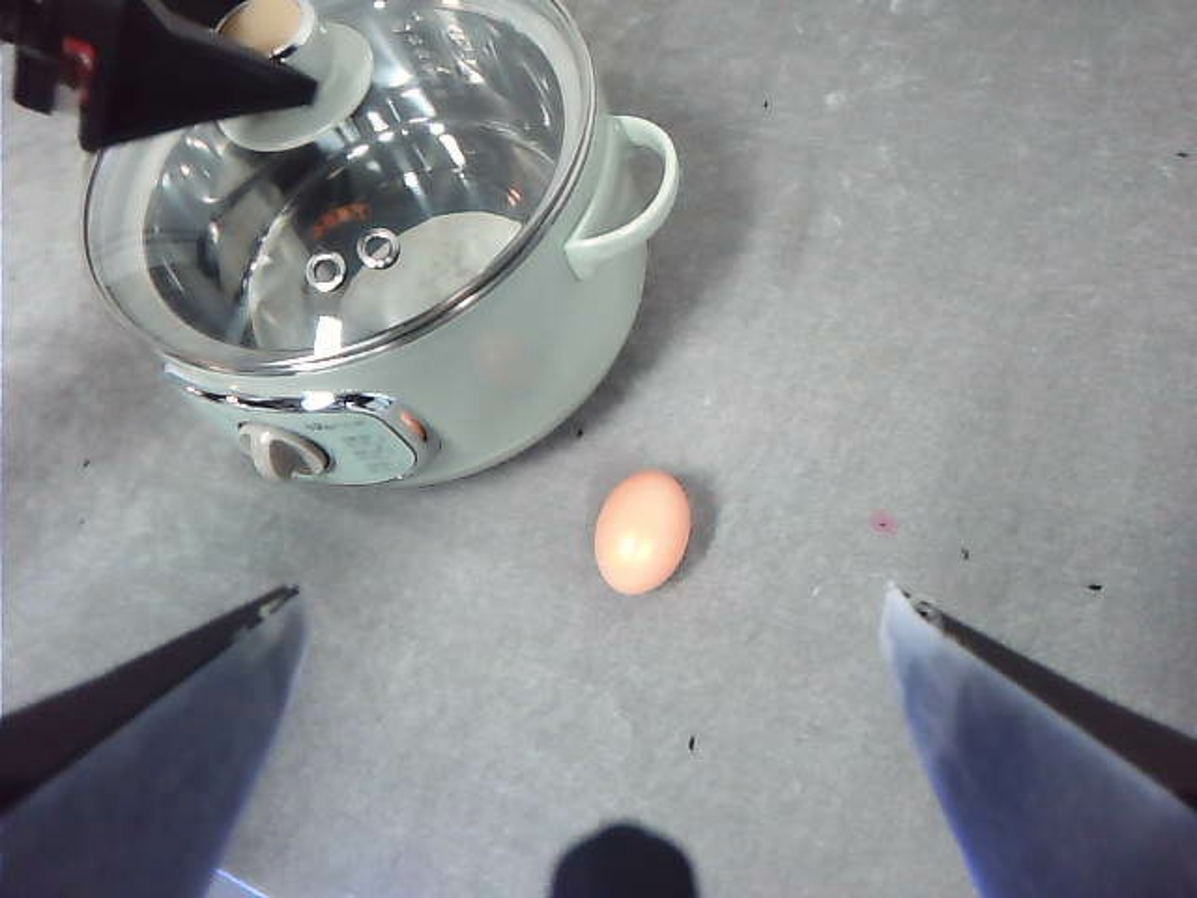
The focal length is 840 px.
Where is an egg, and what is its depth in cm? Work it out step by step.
Location: (644, 530)
Opposite edges: (628, 593), (656, 471)
Span in pixels = √((656 - 628)² + (593 - 471)²) = 125 px
True span ≈ 5.8 cm
Depth = focal length × true span / span in pixels = 840 × 5.8 / 125 = 39.0 cm
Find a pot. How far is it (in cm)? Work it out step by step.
Location: (526, 356)
Opposite edges: (188, 392), (601, 95)
Span in pixels = √((601 - 188)² + (392 - 95)²) = 509 px
True span ≈ 21.8 cm
Depth = focal length × true span / span in pixels = 840 × 21.8 / 509 = 36.0 cm
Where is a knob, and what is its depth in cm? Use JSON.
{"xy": [341, 79], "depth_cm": 34.2}
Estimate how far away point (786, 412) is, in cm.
42.5
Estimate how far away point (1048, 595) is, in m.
0.36
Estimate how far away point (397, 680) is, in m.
0.41
